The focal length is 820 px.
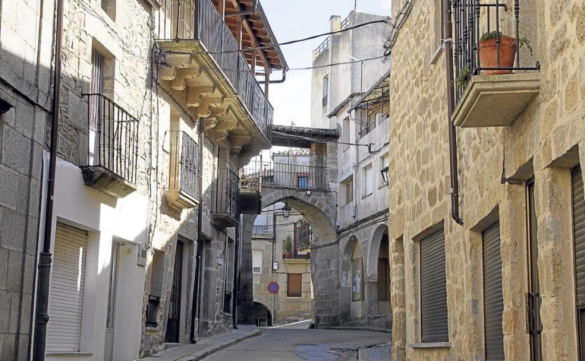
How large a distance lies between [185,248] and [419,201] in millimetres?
7471

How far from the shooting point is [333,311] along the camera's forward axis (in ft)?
102

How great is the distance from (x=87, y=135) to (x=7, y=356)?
3530mm

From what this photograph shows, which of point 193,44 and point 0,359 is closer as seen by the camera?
point 0,359

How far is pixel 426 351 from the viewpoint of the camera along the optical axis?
33.6ft

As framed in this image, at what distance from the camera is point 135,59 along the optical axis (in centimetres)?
1326

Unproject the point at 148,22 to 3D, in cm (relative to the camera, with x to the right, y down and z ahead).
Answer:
(-248, -272, 1407)

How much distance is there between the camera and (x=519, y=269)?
6.75 metres

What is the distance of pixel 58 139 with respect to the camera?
10.3m

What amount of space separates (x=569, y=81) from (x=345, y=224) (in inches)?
1007

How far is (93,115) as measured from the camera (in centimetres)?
1184

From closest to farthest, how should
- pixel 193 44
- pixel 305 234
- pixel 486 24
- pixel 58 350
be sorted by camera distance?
pixel 486 24 → pixel 58 350 → pixel 193 44 → pixel 305 234

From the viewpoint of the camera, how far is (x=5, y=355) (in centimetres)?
884

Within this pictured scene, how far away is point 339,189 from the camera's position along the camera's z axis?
31750 mm

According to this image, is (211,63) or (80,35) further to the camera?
(211,63)

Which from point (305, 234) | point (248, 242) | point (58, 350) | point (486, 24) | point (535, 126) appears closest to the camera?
point (535, 126)

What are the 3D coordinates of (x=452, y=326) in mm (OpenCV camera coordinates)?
(1787, 1628, 9117)

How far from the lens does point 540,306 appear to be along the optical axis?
238 inches

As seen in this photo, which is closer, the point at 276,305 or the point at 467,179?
the point at 467,179

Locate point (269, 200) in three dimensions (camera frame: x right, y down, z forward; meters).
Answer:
(-0.90, 0.76, 31.70)

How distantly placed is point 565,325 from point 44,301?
6.26 meters

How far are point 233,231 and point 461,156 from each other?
44.6ft

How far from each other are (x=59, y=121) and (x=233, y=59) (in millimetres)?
7418
